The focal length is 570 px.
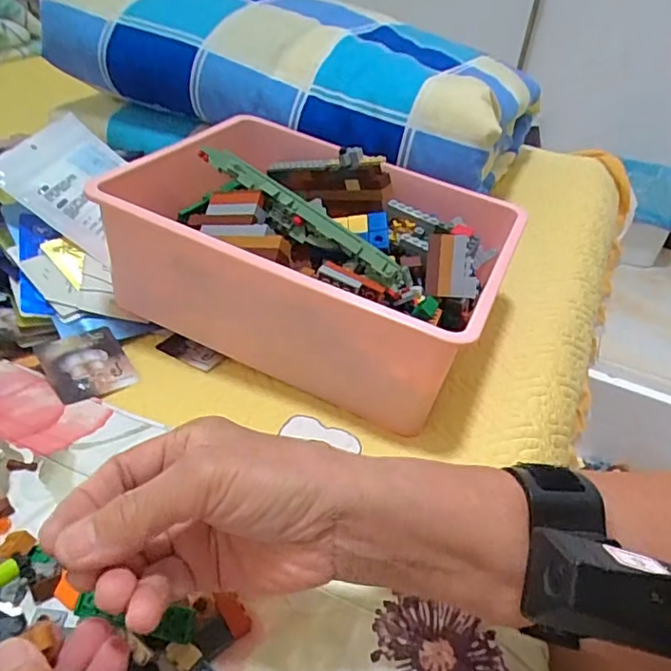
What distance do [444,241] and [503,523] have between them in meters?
0.248

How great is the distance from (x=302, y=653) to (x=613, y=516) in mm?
164

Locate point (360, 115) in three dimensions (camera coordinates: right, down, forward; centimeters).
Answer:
(2.6, -22.5, 57.9)

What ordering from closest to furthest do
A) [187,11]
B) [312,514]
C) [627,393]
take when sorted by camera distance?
[312,514], [187,11], [627,393]

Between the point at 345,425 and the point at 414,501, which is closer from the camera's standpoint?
the point at 414,501

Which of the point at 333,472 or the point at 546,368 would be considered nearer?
the point at 333,472

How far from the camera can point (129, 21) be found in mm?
627

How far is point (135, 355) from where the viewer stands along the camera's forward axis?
0.465 m

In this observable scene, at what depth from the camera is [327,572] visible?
0.235m

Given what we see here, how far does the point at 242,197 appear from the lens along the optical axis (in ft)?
1.478

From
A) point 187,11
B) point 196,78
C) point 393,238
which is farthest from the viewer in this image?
point 187,11

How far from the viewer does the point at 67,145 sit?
53.6cm

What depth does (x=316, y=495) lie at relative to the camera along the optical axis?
0.225 m

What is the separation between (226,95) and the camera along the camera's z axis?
594 millimetres

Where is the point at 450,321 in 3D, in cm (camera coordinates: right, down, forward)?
(9.6, -1.1, 47.1)

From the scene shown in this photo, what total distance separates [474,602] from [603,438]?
2.673ft

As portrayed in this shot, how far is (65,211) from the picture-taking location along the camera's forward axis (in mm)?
503

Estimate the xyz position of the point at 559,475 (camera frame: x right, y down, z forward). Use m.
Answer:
(0.103, 0.064, 0.259)

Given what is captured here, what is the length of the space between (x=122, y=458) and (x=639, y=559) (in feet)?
0.721

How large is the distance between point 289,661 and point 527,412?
0.885 ft

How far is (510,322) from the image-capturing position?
1.792 ft

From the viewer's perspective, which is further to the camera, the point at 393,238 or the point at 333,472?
the point at 393,238

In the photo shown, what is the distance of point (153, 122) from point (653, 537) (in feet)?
2.122
